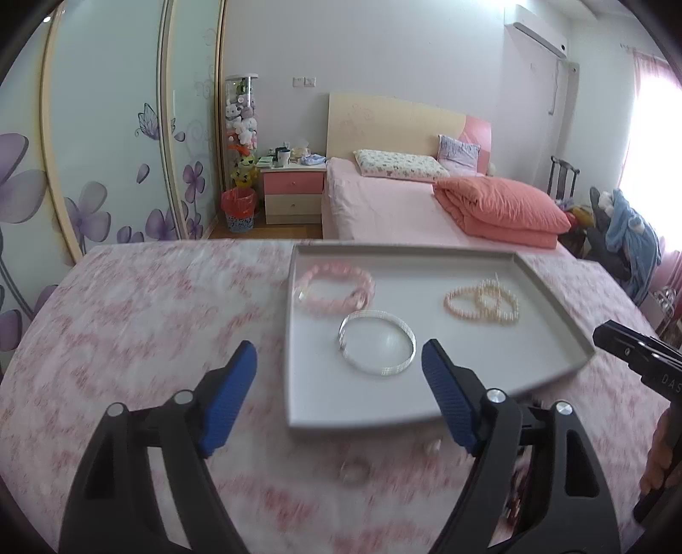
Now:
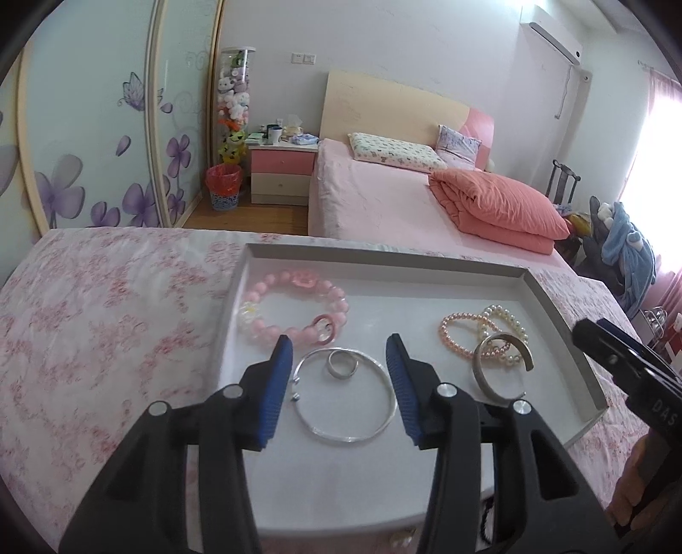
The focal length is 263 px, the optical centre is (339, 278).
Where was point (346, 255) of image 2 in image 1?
[369, 249]
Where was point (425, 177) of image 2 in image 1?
[430, 187]
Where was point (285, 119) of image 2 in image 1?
[292, 142]
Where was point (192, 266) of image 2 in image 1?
[247, 266]
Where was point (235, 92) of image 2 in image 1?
[242, 118]
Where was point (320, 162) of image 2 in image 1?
[329, 180]
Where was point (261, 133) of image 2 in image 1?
[271, 156]
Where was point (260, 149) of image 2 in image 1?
[271, 171]
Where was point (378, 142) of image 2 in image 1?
[382, 157]
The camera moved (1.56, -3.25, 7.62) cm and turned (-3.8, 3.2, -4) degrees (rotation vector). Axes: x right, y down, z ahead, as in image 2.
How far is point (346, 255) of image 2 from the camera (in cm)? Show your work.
In image 1: (369, 249)
Lens distortion: small
Without the rotation = (369, 249) rotated by (3.8, -3.2, 4) degrees = (357, 233)
Parallax in y = 233 - 255 = -22 px
Pixels from centre = 233 - 278 = -45 px
Depth = (focal length * move down - pixels from centre * move ahead) / parallax = (263 * (-3.25) - (-45) * 7.62) / (-22) = (-854.75 - (-342.9)) / (-22) = -511.85 / (-22) = 23.3 cm
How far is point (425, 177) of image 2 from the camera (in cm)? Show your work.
In image 1: (430, 187)
Lens distortion: too large to triangulate
Estimated depth ≈ 153.9 cm
